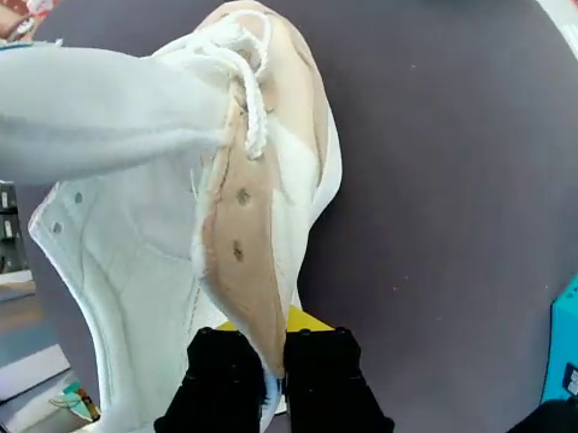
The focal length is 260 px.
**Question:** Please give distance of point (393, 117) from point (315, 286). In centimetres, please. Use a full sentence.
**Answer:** The actual distance between point (393, 117) and point (315, 286) is close to 14.6 cm.

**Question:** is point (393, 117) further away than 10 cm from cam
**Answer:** Yes

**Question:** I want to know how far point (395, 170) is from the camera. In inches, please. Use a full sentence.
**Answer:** Measured from the camera, point (395, 170) is 7.1 in away.

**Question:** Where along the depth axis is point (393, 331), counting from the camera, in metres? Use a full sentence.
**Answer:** Point (393, 331) lies at roughly 0.181 m from the camera.

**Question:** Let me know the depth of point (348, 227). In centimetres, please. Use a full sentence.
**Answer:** In camera coordinates, point (348, 227) has a depth of 18.5 cm.

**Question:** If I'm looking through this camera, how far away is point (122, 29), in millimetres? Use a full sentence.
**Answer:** The estimated depth of point (122, 29) from the camera is 213 mm.

